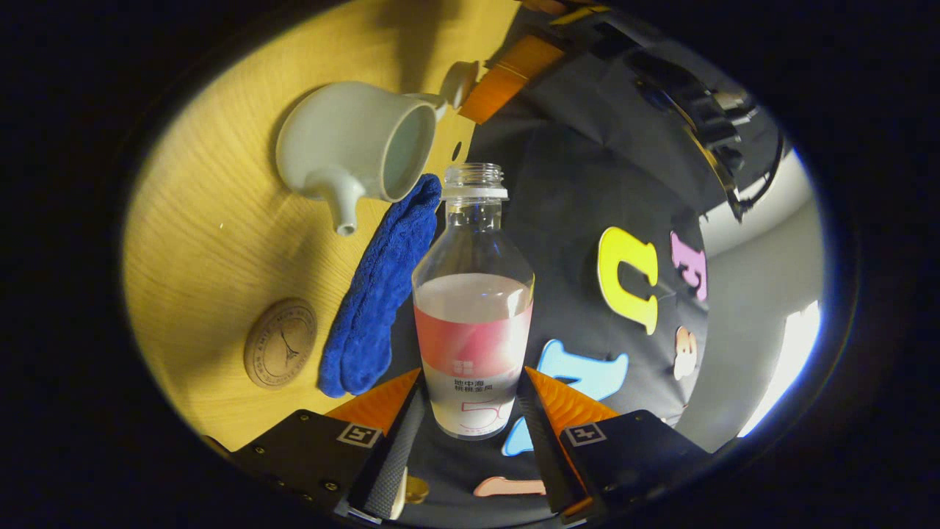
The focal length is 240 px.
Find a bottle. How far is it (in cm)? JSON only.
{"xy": [474, 276], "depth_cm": 9.0}
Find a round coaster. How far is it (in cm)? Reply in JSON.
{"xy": [279, 346], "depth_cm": 12.9}
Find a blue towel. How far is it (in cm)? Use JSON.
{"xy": [357, 350], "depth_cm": 23.5}
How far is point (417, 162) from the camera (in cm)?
13.8
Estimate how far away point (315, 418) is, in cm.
6.0
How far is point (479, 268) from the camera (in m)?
0.091
